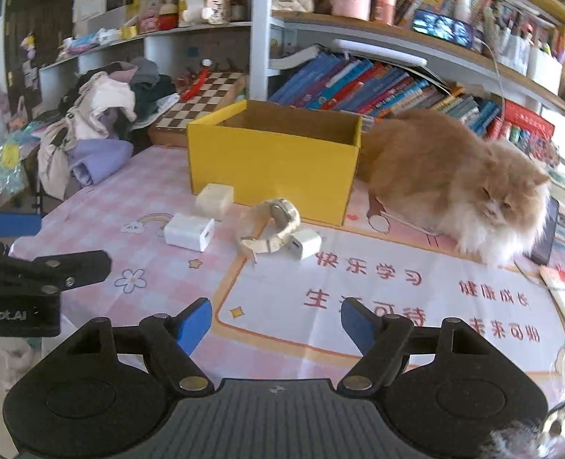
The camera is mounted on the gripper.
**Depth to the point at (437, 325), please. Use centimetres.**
25.5 cm

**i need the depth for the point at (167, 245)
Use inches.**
12.9 in

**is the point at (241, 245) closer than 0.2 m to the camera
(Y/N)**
N

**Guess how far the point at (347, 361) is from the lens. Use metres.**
0.224 m

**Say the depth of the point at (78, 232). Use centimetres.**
33.3 cm

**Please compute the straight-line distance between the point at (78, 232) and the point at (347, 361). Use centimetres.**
39.3 cm

